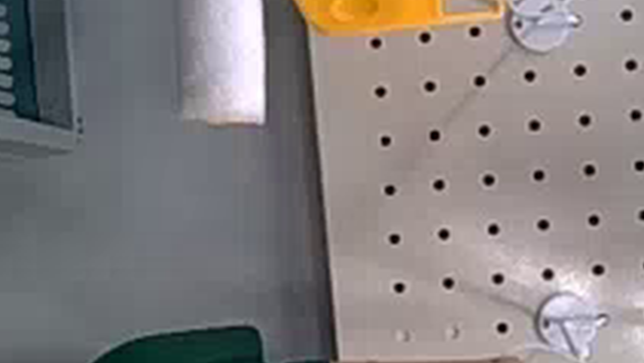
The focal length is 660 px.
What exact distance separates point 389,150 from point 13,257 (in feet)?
0.863

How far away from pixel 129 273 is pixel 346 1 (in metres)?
0.236

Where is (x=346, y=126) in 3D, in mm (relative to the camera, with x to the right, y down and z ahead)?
(15, -32, 394)

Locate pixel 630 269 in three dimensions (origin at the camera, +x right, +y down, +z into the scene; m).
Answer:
(0.179, 0.051, 0.374)

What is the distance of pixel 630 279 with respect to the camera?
37.4cm

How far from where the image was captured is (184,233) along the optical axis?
1.424 feet

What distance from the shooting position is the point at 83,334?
0.441m

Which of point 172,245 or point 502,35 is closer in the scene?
point 502,35

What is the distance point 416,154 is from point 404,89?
0.126 ft

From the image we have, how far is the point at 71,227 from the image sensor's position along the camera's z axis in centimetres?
44.4

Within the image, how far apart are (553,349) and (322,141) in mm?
182

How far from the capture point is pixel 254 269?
0.428m

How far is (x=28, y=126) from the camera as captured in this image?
0.942ft

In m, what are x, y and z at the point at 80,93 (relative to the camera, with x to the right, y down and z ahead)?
(-0.159, -0.058, 0.445)

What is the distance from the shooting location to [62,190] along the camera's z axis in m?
0.445

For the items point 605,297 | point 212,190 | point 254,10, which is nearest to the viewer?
point 254,10

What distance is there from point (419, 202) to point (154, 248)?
0.177 m

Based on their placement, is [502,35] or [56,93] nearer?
[56,93]

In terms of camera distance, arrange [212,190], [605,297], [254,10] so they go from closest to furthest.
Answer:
[254,10] < [605,297] < [212,190]

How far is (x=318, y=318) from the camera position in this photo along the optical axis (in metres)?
0.422

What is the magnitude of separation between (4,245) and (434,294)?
28.9 cm

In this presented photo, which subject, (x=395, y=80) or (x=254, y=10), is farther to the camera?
(x=395, y=80)

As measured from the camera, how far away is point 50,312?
0.444 m
